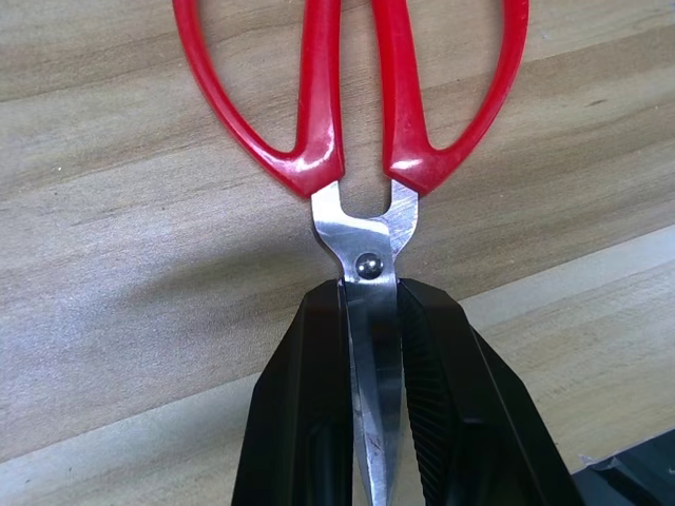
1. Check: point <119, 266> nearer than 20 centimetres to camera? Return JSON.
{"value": true}
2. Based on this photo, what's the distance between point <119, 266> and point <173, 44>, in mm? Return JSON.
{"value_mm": 56}
